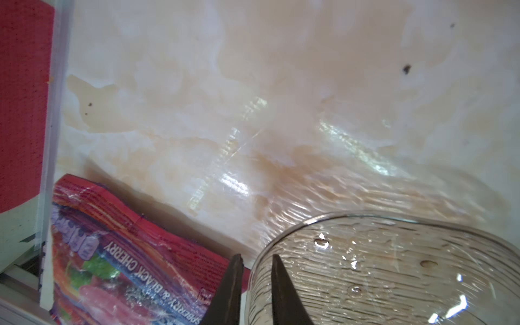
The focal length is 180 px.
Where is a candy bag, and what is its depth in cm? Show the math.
Pixel: (136, 275)
Edge pixels: (52, 249), (207, 250)
Size in pixels = √((207 − 52)² + (250 − 249)²) = 155 px
True size ≈ 9.4 cm
Distance from the camera = focal length × true size / size in pixels = 180 × 9.4 / 155 = 10.9 cm
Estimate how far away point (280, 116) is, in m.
0.093
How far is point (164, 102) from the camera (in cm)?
9.9
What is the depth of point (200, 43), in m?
0.087
